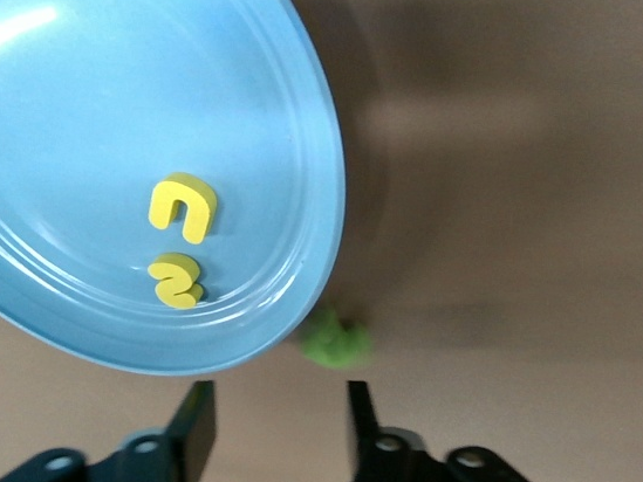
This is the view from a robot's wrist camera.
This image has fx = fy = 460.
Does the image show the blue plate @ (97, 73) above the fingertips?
yes
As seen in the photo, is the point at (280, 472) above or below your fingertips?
below
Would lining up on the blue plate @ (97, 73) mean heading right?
no
